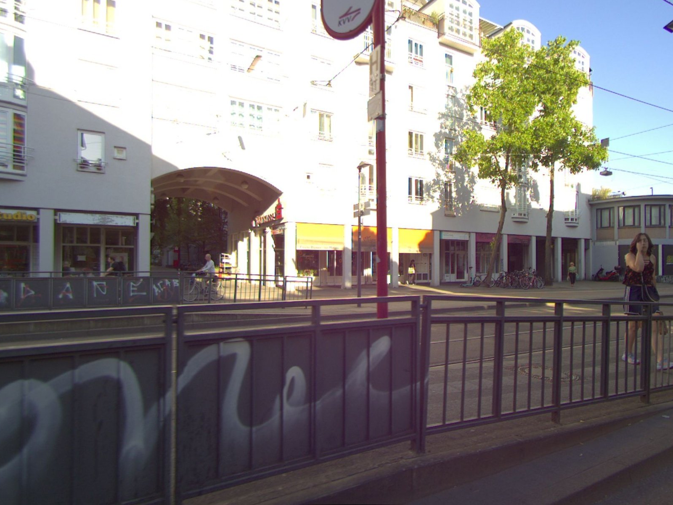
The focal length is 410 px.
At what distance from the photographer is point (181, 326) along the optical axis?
934cm

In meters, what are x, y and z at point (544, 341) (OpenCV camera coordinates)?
(3.98, 1.64, 7.76)

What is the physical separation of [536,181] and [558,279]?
7640mm

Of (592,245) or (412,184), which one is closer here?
(412,184)

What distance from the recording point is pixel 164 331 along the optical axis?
9.14 meters

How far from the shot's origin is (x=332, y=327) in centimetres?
964

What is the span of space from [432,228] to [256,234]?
11139mm

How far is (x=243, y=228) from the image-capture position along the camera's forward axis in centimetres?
2778

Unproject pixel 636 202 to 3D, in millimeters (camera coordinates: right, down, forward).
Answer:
(24033, -3857, 32156)

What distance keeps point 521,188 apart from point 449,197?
7.17 metres

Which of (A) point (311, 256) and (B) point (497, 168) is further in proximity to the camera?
(A) point (311, 256)

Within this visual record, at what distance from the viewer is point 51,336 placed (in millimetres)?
8310

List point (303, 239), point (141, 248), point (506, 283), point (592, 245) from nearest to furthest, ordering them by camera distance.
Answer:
1. point (141, 248)
2. point (303, 239)
3. point (506, 283)
4. point (592, 245)

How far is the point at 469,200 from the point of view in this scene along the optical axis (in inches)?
1099

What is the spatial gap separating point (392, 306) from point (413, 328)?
723 centimetres

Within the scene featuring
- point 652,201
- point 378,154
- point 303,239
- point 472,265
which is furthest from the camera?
point 652,201

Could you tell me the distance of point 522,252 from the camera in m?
35.3

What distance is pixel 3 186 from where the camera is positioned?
15.9 metres

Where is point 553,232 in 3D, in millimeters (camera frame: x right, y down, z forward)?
(17442, -1563, 32559)

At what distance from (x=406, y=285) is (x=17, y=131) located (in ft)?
64.5

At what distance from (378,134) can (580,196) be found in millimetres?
38060

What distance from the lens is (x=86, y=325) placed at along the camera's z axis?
8.73m
